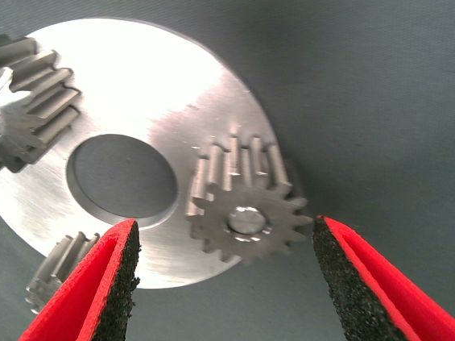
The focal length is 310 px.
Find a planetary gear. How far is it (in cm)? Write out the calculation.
Position in the image: (6, 109)
Endpoints: (9, 38), (9, 169)
Size in the image = 169 − 38 = 131 px
Actual size ≈ 4.3 cm
Depth = focal length × actual size ÷ size in the image = 310 × 4.3 ÷ 131 = 10.2 cm
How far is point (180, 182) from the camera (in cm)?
13.7
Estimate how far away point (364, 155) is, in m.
0.13
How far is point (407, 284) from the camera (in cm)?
6.5
